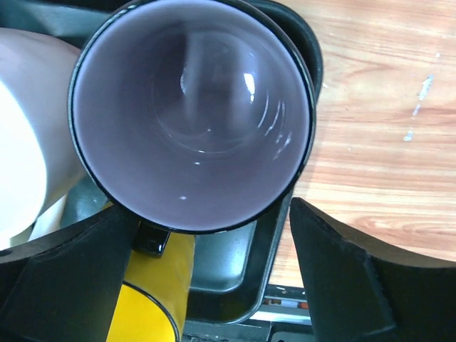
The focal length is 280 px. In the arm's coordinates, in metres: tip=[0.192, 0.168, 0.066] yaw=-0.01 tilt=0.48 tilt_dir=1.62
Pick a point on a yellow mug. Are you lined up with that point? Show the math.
Yellow mug: at (151, 308)
Spot straight below the gripper: (219, 167)
Offset right in the picture ≈ -0.029 m
Offset up in the picture ≈ -0.040 m
Picture right, in the arm's axes = (cos(yaw), sin(yaw)) = (cos(-0.01), sin(-0.01)) = (1.000, -0.010)
Picture up, in the arm's axes = (-sin(yaw), cos(yaw)) = (0.010, 1.000)
Move = offset right × picture right + offset up × picture up = -0.029 × (1.000, -0.010) + (-0.040) × (0.010, 1.000) = (-0.029, -0.040) m
Target = tip + move = (0.192, 0.168) + (-0.029, -0.040) = (0.163, 0.128) m
Length of the move = √((-0.029)² + (-0.040)²) = 0.049 m
Lined up (within 0.02 m)? 0.049 ≥ 0.02, so no
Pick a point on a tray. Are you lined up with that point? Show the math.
Tray: at (235, 259)
Spot straight below the gripper: (219, 167)
Offset right in the picture ≈ 0.013 m
Offset up in the picture ≈ -0.085 m
Picture right, in the arm's axes = (cos(yaw), sin(yaw)) = (cos(-0.01), sin(-0.01)) = (1.000, -0.010)
Picture up, in the arm's axes = (-sin(yaw), cos(yaw)) = (0.010, 1.000)
Move = offset right × picture right + offset up × picture up = 0.013 × (1.000, -0.010) + (-0.085) × (0.010, 1.000) = (0.012, -0.085) m
Target = tip + move = (0.192, 0.168) + (0.012, -0.085) = (0.204, 0.083) m
Length of the move = √(0.012² + (-0.085)²) = 0.086 m
Lined up (within 0.02 m)? 0.086 ≥ 0.02, so no
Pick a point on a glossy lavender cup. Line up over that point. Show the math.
Glossy lavender cup: at (192, 106)
Spot straight below the gripper: (219, 167)
Offset right in the picture ≈ -0.013 m
Offset up in the picture ≈ 0.048 m
Picture right, in the arm's axes = (cos(yaw), sin(yaw)) = (cos(-0.01), sin(-0.01)) = (1.000, -0.010)
Picture up, in the arm's axes = (-sin(yaw), cos(yaw)) = (0.010, 1.000)
Move = offset right × picture right + offset up × picture up = -0.013 × (1.000, -0.010) + 0.048 × (0.010, 1.000) = (-0.013, 0.048) m
Target = tip + move = (0.192, 0.168) + (-0.013, 0.048) = (0.179, 0.216) m
Length of the move = √((-0.013)² + 0.048²) = 0.050 m
Lined up before the move (within 0.02 m)? 0.050 ≥ 0.02, so no
